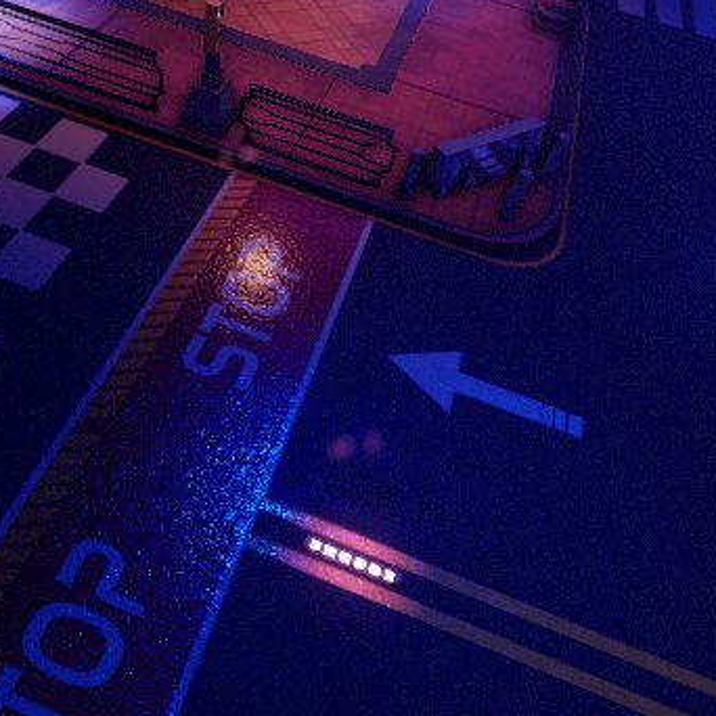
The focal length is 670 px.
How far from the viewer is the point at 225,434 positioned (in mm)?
8820

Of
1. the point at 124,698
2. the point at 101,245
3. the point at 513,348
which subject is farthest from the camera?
the point at 513,348

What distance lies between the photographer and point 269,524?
832 centimetres

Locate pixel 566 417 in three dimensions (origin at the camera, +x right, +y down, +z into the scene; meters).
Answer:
(2.95, 0.79, 10.23)

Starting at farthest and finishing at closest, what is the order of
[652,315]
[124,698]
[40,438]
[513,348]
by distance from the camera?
[652,315] > [513,348] > [40,438] > [124,698]

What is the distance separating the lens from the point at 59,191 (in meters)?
10.4

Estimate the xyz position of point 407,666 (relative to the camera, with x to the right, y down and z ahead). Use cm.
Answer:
(48, 331, 787)

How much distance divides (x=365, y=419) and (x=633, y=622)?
3.93 meters

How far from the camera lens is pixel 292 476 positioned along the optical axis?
873cm

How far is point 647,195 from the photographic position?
13.7m

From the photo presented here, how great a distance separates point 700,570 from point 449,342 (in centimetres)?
427

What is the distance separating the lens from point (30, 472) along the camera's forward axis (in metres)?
7.95

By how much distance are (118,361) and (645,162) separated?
11.5m

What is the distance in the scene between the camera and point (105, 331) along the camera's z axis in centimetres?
922

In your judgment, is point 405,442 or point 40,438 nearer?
point 40,438

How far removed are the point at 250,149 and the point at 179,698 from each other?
8.58 m

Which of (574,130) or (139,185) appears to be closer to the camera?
(139,185)

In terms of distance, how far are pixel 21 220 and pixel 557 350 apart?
28.5 ft

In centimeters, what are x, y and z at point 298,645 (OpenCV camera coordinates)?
(-70, 308, 769)

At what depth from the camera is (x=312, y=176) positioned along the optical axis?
38.3ft

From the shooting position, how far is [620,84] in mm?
16064

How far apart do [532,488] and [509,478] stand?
317 mm

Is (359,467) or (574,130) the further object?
(574,130)
